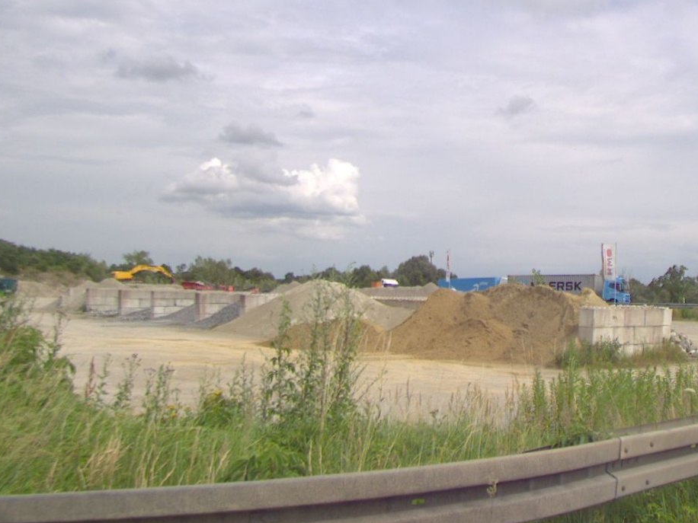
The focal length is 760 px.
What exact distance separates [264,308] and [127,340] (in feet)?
35.3

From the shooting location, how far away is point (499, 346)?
3414 cm

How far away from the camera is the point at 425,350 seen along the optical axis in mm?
36090

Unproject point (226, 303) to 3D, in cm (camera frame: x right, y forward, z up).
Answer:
(-944, 6193, -329)

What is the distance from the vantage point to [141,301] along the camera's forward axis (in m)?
73.6

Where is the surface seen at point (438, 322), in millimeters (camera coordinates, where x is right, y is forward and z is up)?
(4660, 38780, -3063)

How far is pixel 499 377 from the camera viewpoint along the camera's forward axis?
26.8m

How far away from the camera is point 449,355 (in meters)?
34.0

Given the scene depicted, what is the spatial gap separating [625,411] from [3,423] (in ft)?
19.7

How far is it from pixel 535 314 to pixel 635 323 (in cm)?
495

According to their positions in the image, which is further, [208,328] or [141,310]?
[141,310]

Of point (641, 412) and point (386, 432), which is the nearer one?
point (641, 412)

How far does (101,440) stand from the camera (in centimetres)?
1706

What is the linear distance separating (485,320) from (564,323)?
14.0 feet

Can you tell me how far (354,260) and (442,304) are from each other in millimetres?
33289

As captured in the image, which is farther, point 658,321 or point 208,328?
point 208,328

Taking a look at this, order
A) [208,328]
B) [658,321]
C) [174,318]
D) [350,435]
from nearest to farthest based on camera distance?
[350,435], [658,321], [208,328], [174,318]

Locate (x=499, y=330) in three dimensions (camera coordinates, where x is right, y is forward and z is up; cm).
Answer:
(715, 3515, -315)

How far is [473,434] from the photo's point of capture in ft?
54.2

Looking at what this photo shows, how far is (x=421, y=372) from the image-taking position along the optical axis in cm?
2859

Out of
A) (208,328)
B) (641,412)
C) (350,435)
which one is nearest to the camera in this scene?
(641,412)

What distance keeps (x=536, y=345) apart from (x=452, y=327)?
6138 mm

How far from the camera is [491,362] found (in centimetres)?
3209
